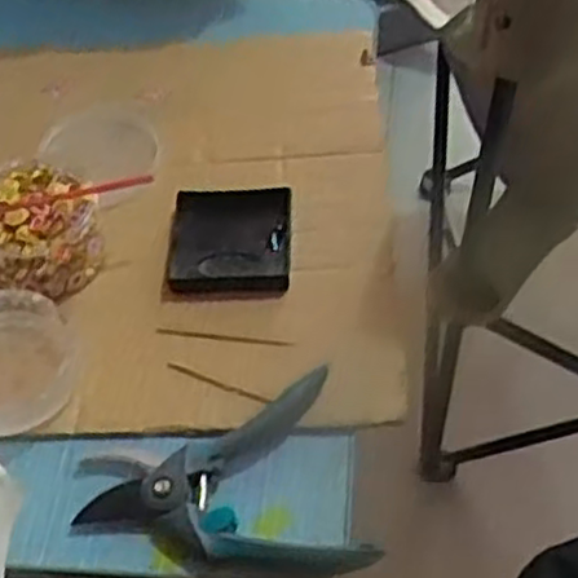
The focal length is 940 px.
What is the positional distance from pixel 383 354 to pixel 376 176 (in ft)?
0.586

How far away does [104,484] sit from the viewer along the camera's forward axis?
0.617m

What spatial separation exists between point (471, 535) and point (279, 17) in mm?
573

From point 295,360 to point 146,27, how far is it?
491 millimetres

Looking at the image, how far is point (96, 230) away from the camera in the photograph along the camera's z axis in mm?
735

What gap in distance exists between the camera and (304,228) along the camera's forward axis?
0.741 m

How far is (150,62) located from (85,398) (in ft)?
1.173

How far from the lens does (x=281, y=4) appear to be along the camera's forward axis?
0.976 meters

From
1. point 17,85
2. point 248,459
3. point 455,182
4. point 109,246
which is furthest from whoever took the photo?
point 455,182

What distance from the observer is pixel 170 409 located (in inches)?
25.74

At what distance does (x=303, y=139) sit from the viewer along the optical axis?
80.5 cm

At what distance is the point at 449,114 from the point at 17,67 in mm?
538

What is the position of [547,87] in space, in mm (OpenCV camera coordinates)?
(172, -134, 637)

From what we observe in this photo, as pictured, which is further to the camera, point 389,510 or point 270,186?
point 389,510

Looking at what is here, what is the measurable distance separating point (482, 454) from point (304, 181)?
439 millimetres

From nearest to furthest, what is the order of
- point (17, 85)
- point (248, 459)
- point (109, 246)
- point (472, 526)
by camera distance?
1. point (248, 459)
2. point (109, 246)
3. point (17, 85)
4. point (472, 526)

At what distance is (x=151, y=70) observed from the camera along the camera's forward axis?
0.871m

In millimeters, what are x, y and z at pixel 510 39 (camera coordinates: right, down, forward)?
(139, -156, 602)

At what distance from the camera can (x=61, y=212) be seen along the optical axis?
709mm

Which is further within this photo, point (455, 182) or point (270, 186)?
point (455, 182)

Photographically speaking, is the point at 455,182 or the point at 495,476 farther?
the point at 455,182

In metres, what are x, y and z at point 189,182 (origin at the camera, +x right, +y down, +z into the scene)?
(-0.084, -0.089, 0.806)

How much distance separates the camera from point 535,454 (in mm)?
995
